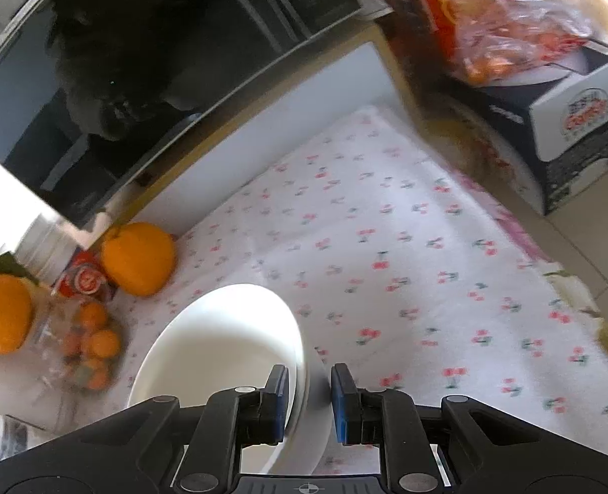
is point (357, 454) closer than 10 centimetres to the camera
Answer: No.
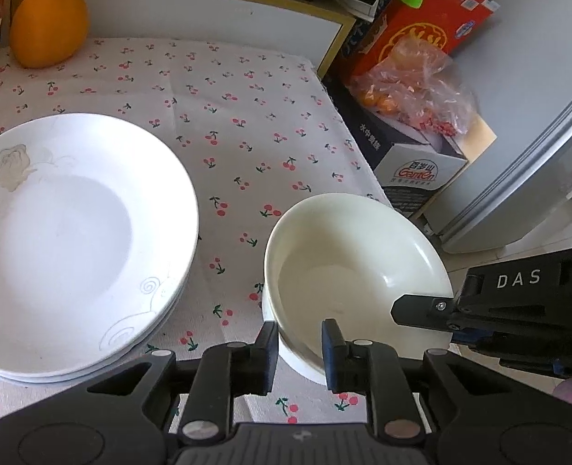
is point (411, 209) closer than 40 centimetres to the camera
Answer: No.
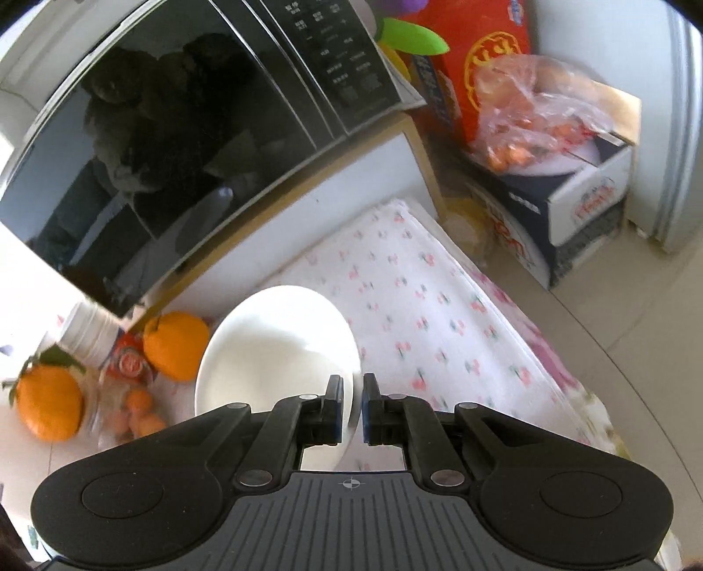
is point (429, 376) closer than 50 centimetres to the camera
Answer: Yes.
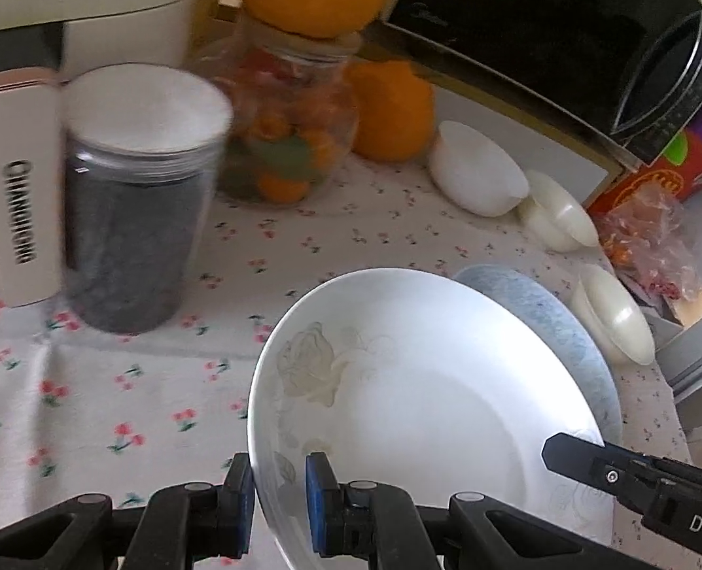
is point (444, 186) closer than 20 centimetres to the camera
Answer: No.
